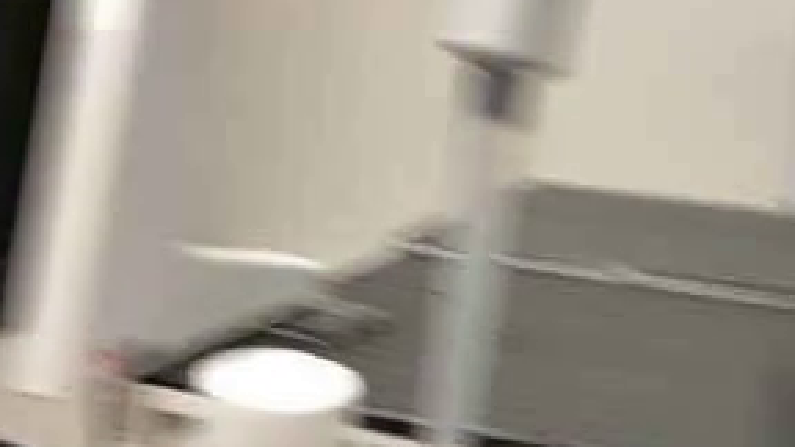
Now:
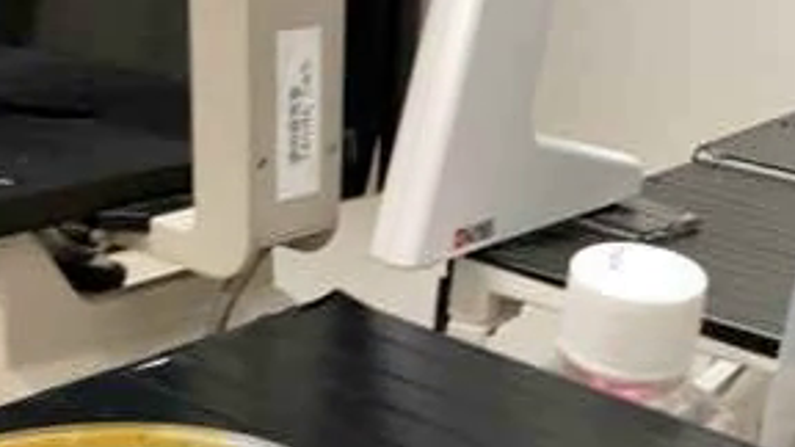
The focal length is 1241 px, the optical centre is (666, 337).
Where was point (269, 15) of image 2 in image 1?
out of view
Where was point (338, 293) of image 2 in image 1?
out of view
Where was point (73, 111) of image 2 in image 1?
out of view
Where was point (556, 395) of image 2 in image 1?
out of view
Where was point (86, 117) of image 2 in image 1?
out of view
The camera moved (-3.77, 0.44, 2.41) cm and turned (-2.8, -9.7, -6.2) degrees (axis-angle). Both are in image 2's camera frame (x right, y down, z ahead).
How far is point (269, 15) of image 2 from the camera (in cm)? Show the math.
Match in image 1: out of view, so can't triangulate
Depth ≈ 35.0 cm
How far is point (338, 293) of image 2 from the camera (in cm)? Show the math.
Match in image 1: out of view, so can't triangulate
Depth ≈ 37.7 cm
